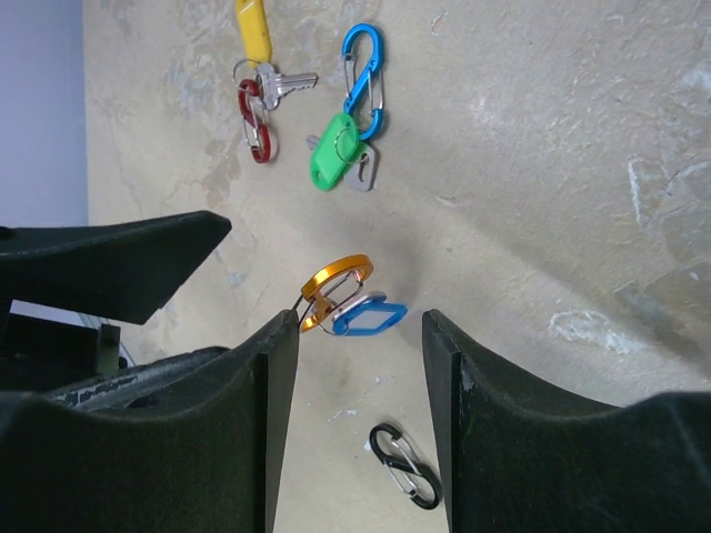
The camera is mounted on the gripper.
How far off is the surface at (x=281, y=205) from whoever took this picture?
Approximately 27.3 cm.
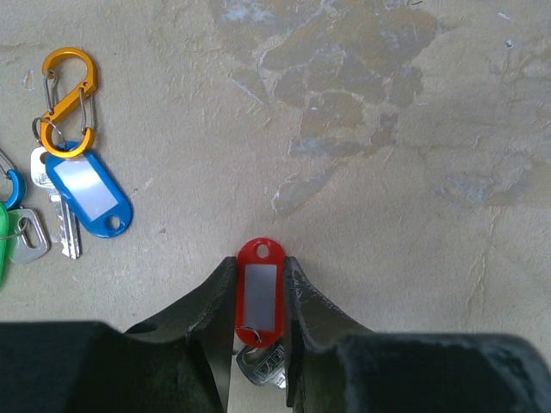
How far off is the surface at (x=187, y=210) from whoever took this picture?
Approximately 15.4 cm.
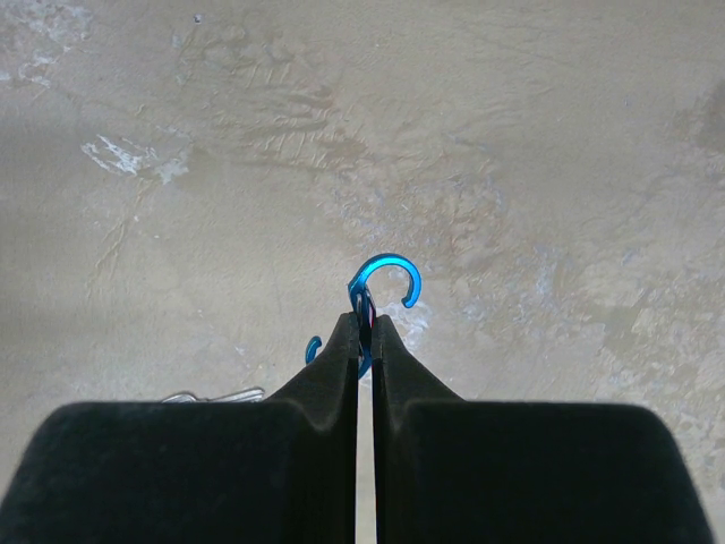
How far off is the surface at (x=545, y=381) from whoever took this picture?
Approximately 26.1 cm.
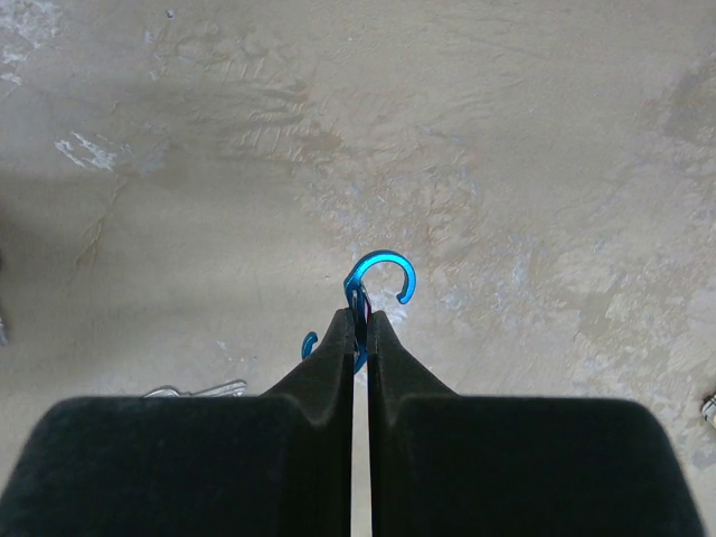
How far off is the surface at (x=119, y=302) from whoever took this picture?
Approximately 21.3 cm.
